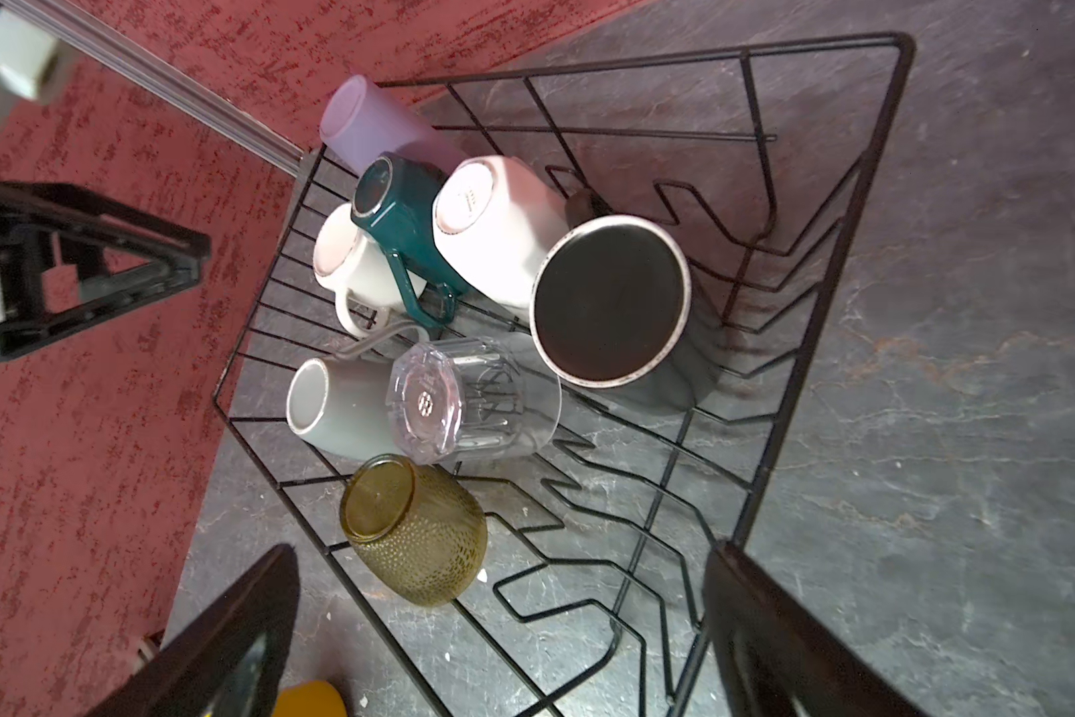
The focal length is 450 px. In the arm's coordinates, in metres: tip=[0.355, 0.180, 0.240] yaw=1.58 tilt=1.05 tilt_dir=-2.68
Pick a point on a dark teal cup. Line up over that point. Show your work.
Dark teal cup: pixel (397, 189)
Spot straight below the gripper: (732, 545)
Offset right in the image ≈ -0.141 m
Offset up in the image ≈ 0.214 m
Image right, in the arm's axes = (cos(yaw), sin(yaw)) = (cos(1.58), sin(1.58)) = (-0.009, 1.000)
Image up, in the arm's axes = (-sin(yaw), cos(yaw)) = (-1.000, -0.009)
Move = offset right · image right + offset up · image up = -0.141 · (-0.009, 1.000) + 0.214 · (-1.000, -0.009) = (-0.213, -0.143) m
Target = tip + move = (0.355, 0.180) + (-0.213, -0.143) = (0.142, 0.037) m
Length of the move = √((-0.213)² + (-0.143)²) = 0.257 m
Lined up to begin with (within 0.02 m)? 0.257 ≥ 0.02, so no
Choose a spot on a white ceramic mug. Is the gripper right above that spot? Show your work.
White ceramic mug: pixel (335, 407)
Spot straight below the gripper: (732, 545)
Offset right in the image ≈ -0.211 m
Offset up in the image ≈ 0.084 m
Image right, in the arm's axes = (cos(yaw), sin(yaw)) = (cos(1.58), sin(1.58)) = (-0.009, 1.000)
Image up, in the arm's axes = (-sin(yaw), cos(yaw)) = (-1.000, -0.009)
Move = offset right · image right + offset up · image up = -0.211 · (-0.009, 1.000) + 0.084 · (-1.000, -0.009) = (-0.082, -0.212) m
Target = tip + move = (0.355, 0.180) + (-0.082, -0.212) = (0.273, -0.032) m
Length of the move = √((-0.082)² + (-0.212)²) = 0.227 m
Lined up (within 0.02 m)? 0.227 ≥ 0.02, so no
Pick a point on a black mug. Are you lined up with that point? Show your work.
Black mug: pixel (625, 323)
Spot straight below the gripper: (732, 545)
Offset right in the image ≈ 0.000 m
Offset up in the image ≈ 0.088 m
Image right, in the arm's axes = (cos(yaw), sin(yaw)) = (cos(1.58), sin(1.58)) = (-0.009, 1.000)
Image up, in the arm's axes = (-sin(yaw), cos(yaw)) = (-1.000, -0.009)
Move = offset right · image right + offset up · image up = 0.000 · (-0.009, 1.000) + 0.088 · (-1.000, -0.009) = (-0.088, -0.001) m
Target = tip + move = (0.355, 0.180) + (-0.088, -0.001) = (0.267, 0.179) m
Length of the move = √((-0.088)² + (-0.001)²) = 0.088 m
Lined up (within 0.02 m)? 0.088 ≥ 0.02, so no
